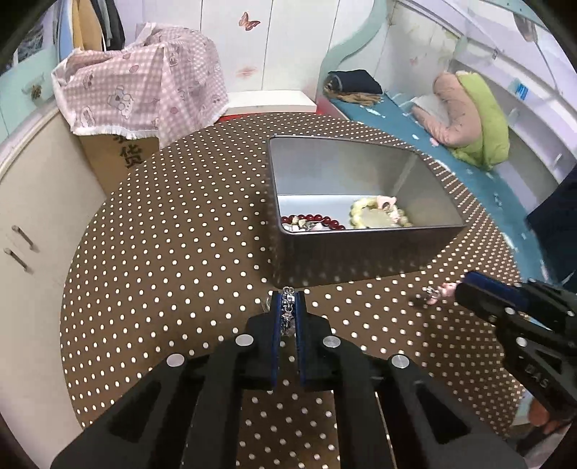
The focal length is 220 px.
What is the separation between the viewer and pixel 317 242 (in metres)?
0.121

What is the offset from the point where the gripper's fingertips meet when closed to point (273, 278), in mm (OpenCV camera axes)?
(-12, -6, 40)

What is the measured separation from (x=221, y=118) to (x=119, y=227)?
3.575 feet

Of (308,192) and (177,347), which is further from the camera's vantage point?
(308,192)

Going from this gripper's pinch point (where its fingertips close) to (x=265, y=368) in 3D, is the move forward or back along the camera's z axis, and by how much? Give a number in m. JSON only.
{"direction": "back", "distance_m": 0.060}

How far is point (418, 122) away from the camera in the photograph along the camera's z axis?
46.59 inches

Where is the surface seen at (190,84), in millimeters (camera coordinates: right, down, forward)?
(-378, -602, 634)

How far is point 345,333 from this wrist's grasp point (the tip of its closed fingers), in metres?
0.056

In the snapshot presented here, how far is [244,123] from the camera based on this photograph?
0.993ft

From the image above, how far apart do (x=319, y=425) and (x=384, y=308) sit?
10.5cm

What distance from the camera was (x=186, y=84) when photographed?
0.606m

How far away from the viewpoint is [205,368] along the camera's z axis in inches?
2.69

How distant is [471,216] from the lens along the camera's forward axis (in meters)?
0.250

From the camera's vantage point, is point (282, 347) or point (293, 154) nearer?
point (282, 347)

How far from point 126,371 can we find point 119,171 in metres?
0.930

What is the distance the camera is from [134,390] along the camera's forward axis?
0.046 meters

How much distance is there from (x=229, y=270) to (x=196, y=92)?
0.912m

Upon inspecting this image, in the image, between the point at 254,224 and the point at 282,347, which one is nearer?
the point at 282,347

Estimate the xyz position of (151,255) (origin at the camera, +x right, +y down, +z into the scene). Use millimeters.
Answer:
(-121, 12, 168)

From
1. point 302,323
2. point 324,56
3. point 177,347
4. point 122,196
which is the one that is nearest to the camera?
point 302,323

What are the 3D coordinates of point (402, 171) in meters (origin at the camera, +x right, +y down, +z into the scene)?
(0.117, -0.072, 0.201)

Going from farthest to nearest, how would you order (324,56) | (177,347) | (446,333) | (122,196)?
1. (324,56)
2. (122,196)
3. (446,333)
4. (177,347)

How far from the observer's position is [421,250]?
15.1 centimetres

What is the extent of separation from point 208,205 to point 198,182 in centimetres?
4.0

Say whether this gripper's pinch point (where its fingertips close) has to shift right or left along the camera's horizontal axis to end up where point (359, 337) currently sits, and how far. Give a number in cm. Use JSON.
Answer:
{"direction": "right", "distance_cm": 5.2}

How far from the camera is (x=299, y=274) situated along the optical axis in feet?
0.488

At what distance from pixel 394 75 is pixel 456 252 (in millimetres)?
1775
